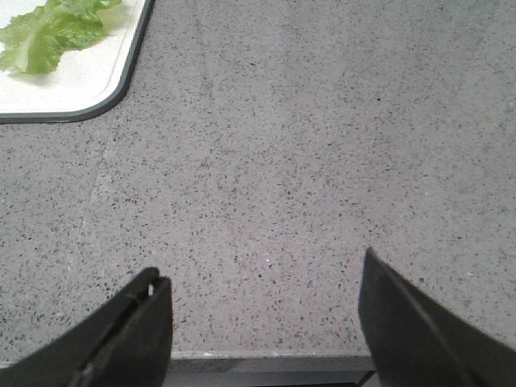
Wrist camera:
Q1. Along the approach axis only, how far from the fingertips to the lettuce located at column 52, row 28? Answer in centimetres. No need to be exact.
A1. 34 cm

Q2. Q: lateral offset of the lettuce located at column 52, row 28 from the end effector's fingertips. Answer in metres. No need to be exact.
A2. left by 0.21 m

